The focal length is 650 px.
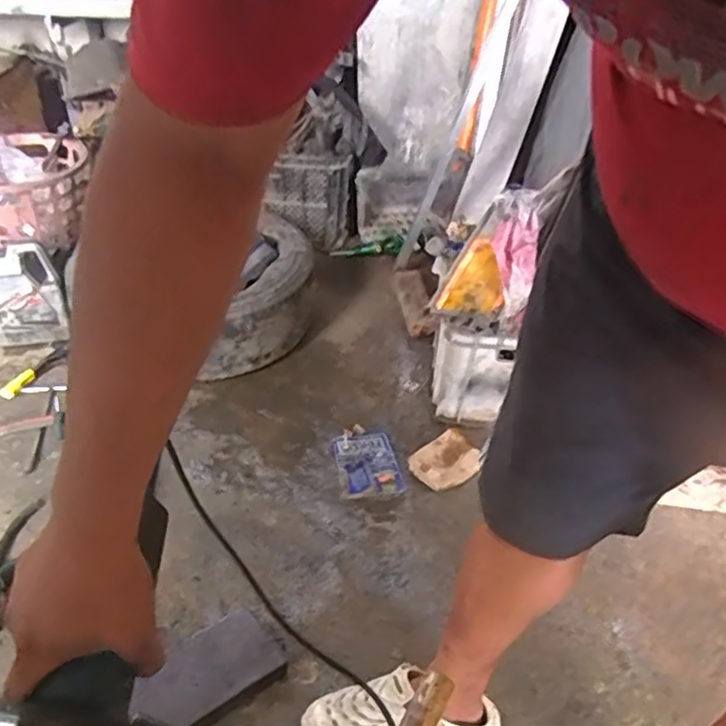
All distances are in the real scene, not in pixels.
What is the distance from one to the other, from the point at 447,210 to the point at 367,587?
1350 millimetres

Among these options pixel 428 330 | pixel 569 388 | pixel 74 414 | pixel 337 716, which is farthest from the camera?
pixel 428 330

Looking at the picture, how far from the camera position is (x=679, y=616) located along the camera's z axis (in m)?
1.18

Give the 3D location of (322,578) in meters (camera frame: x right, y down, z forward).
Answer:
(-0.077, 0.411, 1.186)

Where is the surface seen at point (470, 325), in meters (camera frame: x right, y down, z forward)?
(0.213, -0.061, 1.430)

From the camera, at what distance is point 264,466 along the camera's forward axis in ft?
4.61

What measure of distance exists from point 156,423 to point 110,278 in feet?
0.30

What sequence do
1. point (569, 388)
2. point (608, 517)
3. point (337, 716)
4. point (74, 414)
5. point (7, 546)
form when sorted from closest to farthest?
point (74, 414)
point (569, 388)
point (608, 517)
point (337, 716)
point (7, 546)

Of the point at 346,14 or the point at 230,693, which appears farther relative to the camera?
the point at 230,693

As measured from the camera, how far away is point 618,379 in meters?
0.59

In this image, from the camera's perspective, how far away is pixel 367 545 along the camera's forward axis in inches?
49.31

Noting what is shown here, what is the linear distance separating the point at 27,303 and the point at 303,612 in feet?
3.55

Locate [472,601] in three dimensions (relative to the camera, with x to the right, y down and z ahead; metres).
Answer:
(0.145, 0.322, 0.855)

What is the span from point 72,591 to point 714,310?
1.351 ft

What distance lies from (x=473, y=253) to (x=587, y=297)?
3.247 feet

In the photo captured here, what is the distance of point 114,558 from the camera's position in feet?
1.27

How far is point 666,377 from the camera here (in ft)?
1.84

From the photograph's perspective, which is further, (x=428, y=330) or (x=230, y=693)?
(x=428, y=330)

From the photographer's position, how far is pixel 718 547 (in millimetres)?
1319

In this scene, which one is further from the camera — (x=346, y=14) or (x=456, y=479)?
(x=456, y=479)

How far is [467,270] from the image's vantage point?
4.979ft

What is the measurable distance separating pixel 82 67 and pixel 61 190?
0.93 metres

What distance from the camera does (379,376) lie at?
1.70 metres
